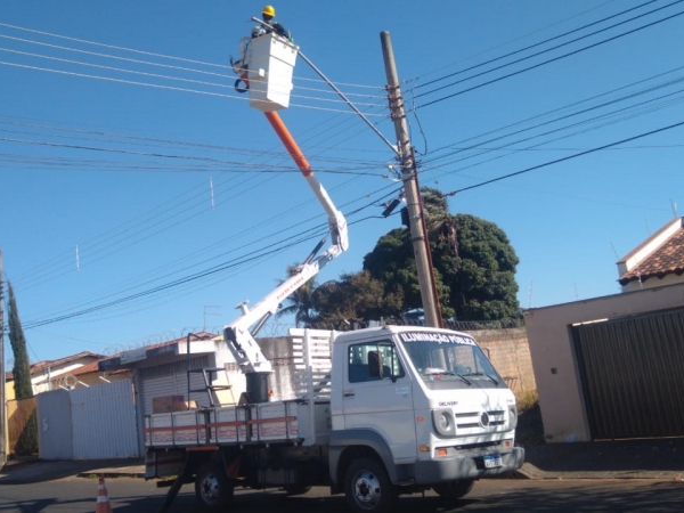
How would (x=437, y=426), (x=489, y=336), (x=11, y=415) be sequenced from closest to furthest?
(x=437, y=426) → (x=489, y=336) → (x=11, y=415)

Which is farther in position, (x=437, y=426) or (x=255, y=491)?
(x=255, y=491)

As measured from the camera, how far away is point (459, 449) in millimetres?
9002

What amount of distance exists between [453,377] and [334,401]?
165 centimetres

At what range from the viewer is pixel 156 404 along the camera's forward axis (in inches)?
493

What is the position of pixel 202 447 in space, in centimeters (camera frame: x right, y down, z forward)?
(-216, 295, 1130)

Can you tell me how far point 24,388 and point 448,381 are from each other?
26564 millimetres

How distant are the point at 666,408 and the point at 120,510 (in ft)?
31.9

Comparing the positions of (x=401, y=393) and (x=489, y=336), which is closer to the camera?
(x=401, y=393)

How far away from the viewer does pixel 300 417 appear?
10116mm

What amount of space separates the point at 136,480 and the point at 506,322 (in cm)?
1047

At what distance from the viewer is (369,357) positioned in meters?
9.28

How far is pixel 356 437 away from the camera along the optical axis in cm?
939

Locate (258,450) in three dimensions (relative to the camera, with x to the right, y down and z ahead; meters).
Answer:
(-1.26, 2.92, 11.01)

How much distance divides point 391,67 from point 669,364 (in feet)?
25.3

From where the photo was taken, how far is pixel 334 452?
9609 mm

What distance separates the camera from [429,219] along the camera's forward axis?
3247cm

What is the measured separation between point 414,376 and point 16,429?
2434cm

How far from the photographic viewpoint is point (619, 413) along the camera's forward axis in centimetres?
1377

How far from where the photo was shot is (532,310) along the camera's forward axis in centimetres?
1500

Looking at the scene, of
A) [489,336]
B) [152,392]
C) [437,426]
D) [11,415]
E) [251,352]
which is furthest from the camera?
[11,415]

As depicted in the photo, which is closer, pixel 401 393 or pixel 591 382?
pixel 401 393

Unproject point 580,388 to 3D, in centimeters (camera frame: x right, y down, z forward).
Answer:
(463, 255, 1421)
